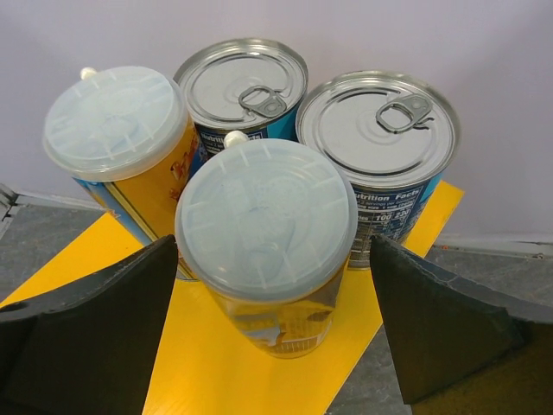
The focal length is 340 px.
For my depth test, please say which of the surface at (486, 154) and the surface at (197, 201) is the farther object.
A: the surface at (197, 201) B: the surface at (486, 154)
B
For my depth test, please say which of the surface at (315, 335) and the surface at (426, 313) is the farther object.
A: the surface at (315, 335) B: the surface at (426, 313)
A
For my depth test, please say which of the surface at (75, 177) and the surface at (431, 324) is the farther object.
A: the surface at (75, 177) B: the surface at (431, 324)
A
Guess how far the surface at (91, 364) is from the lens.
A: 1.0 centimeters B: 4.0 centimeters C: 8.1 centimeters D: 2.0 centimeters
C
